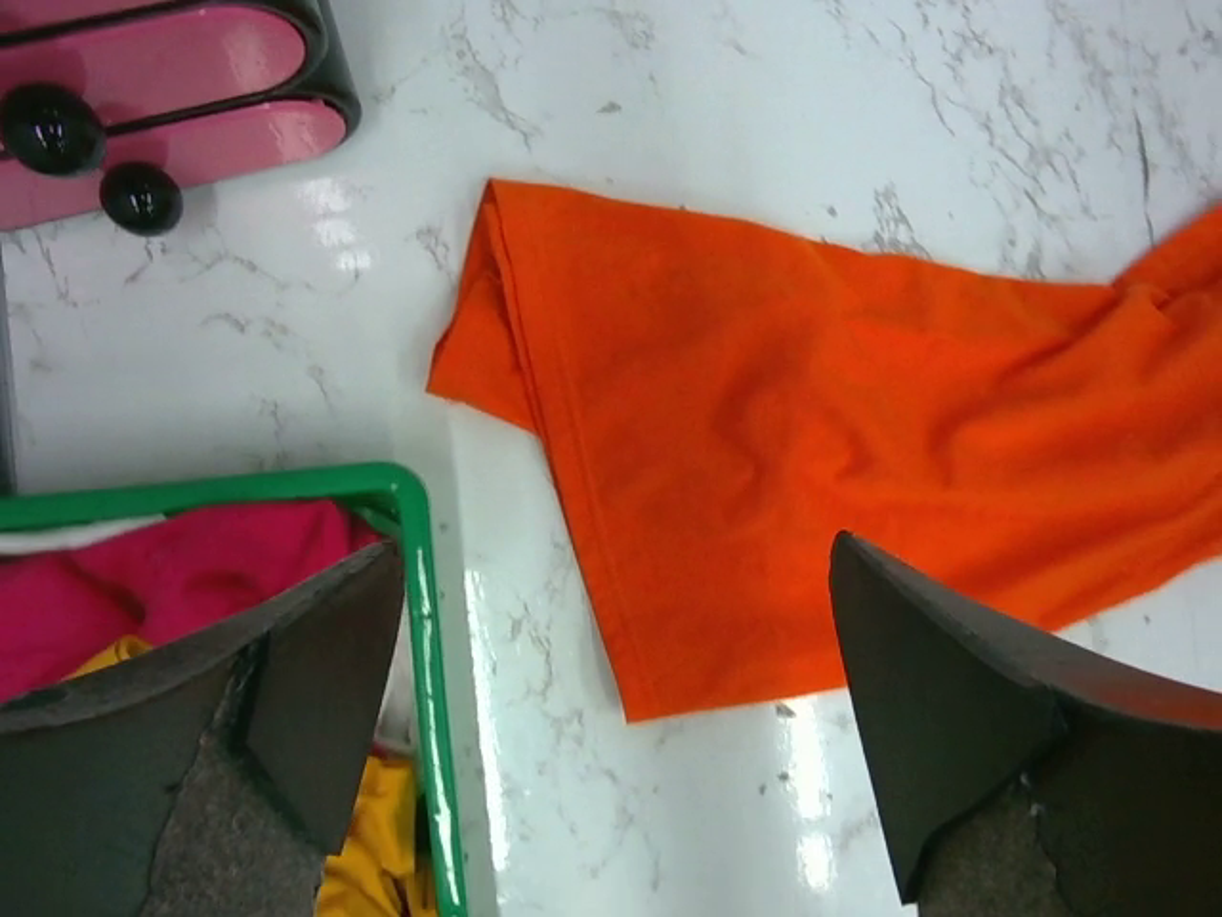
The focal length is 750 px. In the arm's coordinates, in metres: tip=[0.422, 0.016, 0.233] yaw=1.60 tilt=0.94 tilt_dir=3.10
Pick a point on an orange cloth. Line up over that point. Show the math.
Orange cloth: at (739, 392)
Spot straight below the gripper: (574, 527)
Offset right in the image ≈ 0.080 m
Offset up in the image ≈ 0.065 m
Image right, in the arm's axes = (cos(yaw), sin(yaw)) = (cos(1.60), sin(1.60)) = (-0.029, 1.000)
Image up, in the arm's axes = (-sin(yaw), cos(yaw)) = (-1.000, -0.029)
Move = offset right × image right + offset up × image up = 0.080 × (-0.029, 1.000) + 0.065 × (-1.000, -0.029) = (-0.067, 0.078) m
New position = tip + move = (0.422, 0.016) + (-0.067, 0.078) = (0.355, 0.094) m
Distance to move = √((-0.067)² + 0.078²) = 0.103 m
Lined up already (within 0.02 m)? 0.103 ≥ 0.02, so no
